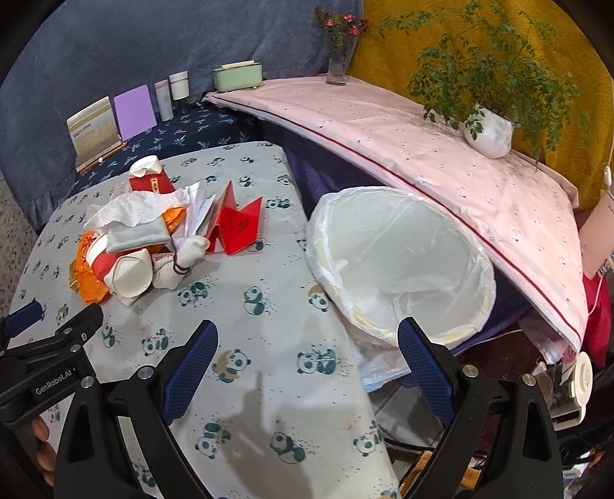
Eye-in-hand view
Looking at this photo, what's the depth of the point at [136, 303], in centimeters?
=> The point at [136, 303] sits about 22.6 centimeters away.
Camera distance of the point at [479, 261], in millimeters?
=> Estimated at 272 millimeters.
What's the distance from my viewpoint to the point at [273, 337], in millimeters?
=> Depth: 215 millimeters.
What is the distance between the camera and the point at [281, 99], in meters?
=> It's 0.652 meters away.
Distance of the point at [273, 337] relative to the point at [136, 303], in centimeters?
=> Close to 17.5 centimeters.
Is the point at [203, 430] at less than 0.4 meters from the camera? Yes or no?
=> Yes
